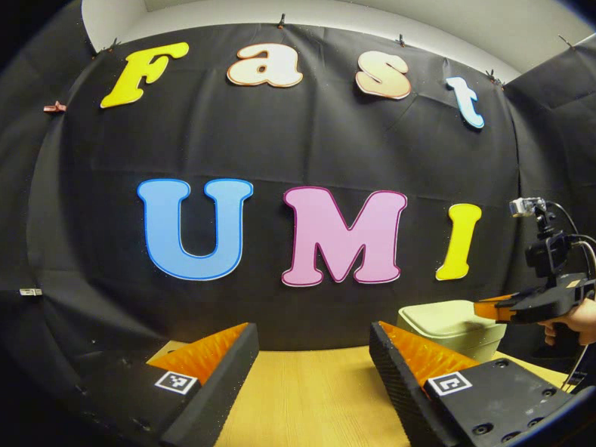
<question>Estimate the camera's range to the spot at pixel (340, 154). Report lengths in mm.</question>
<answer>About 624 mm.</answer>
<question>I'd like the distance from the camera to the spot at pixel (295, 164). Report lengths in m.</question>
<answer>About 0.619 m.</answer>
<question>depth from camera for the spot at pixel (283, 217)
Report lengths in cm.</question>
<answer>About 63.0 cm.</answer>
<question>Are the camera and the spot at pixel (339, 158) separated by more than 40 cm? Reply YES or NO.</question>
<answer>YES.</answer>
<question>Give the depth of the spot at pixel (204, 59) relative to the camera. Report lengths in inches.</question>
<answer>About 22.4 in.</answer>
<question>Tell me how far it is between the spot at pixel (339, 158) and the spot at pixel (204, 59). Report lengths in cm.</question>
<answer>About 58.8 cm.</answer>
